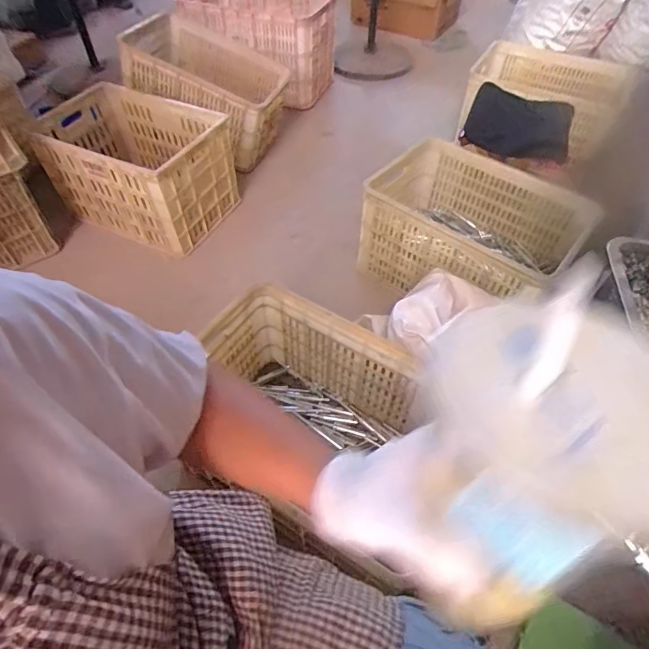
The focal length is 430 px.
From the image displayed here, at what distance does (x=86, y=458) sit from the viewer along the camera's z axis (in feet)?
0.75

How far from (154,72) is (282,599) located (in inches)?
68.63

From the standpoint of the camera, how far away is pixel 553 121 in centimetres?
127.4

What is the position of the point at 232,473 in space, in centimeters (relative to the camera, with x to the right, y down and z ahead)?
(-7.1, 11.5, 33.4)

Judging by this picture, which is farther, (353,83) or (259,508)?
(353,83)

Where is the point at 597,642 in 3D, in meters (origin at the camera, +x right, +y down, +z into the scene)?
(0.185, 0.215, 0.294)

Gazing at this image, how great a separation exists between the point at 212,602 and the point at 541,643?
0.881 feet

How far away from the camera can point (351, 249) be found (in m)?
1.52

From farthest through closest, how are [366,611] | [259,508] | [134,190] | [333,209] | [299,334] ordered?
1. [333,209]
2. [134,190]
3. [299,334]
4. [259,508]
5. [366,611]

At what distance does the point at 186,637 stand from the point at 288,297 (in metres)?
0.62

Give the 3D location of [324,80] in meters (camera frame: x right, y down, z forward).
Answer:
(-0.002, -1.235, 2.200)

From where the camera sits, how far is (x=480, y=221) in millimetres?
1392

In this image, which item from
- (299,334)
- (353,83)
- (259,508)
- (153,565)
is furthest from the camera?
(353,83)

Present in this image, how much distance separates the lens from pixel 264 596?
0.41 meters

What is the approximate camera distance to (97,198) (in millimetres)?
1404

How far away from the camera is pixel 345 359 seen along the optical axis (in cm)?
91.0

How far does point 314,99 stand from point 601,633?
219.4cm

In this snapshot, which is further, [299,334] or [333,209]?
[333,209]

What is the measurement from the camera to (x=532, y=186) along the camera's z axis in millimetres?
1214

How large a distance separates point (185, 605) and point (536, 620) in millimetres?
278

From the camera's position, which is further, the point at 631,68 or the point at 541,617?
the point at 631,68

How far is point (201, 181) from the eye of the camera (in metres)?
1.39

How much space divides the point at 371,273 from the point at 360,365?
0.48 m
